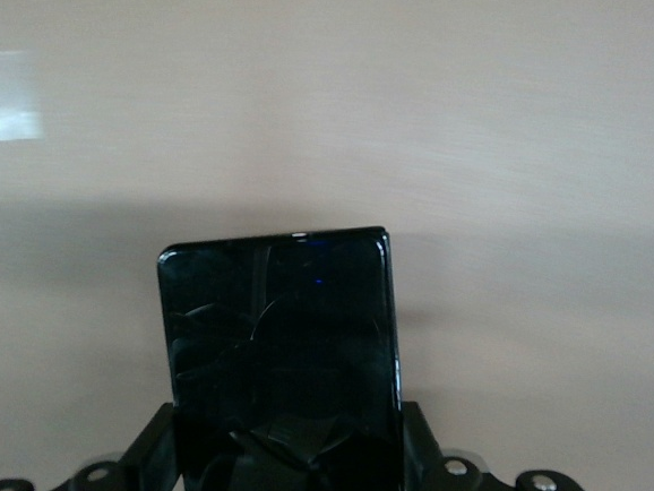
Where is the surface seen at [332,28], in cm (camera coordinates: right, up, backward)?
(0.2, 7.4, -15.1)

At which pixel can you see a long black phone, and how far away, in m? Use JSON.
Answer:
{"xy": [277, 349], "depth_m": 0.127}

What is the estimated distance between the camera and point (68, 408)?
16.2 cm

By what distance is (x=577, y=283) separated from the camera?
16.3 cm

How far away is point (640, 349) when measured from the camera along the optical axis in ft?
0.55

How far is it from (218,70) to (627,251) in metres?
0.16

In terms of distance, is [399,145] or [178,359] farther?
[399,145]

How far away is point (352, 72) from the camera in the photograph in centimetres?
15.2

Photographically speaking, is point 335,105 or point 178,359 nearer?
point 178,359

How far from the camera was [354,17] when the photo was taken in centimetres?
15.0

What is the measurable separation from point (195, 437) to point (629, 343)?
16.0 cm

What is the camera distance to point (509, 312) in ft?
0.54

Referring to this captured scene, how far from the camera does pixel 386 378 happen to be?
0.415 ft

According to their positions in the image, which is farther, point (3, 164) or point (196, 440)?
point (3, 164)

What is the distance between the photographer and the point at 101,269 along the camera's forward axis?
0.16 meters

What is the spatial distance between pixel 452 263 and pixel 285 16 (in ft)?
0.34

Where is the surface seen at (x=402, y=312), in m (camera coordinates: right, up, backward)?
(0.028, -0.025, -0.162)

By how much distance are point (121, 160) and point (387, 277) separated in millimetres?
102
